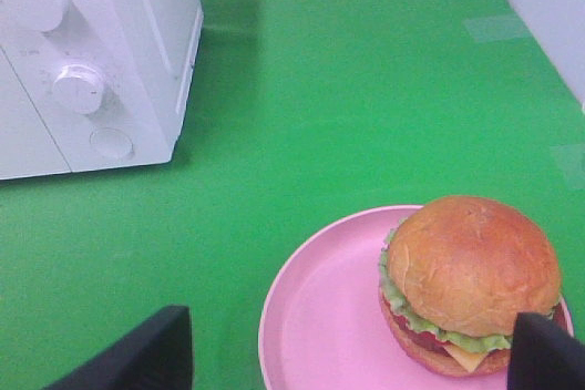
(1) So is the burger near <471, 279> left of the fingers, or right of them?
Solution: Confirmed: right.
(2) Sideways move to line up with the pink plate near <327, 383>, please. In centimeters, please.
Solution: Estimate: 1.4 cm left.
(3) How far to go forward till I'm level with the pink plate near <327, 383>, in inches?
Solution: About 7.9 in, forward only.
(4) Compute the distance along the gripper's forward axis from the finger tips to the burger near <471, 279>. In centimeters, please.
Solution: Approx. 17.1 cm.
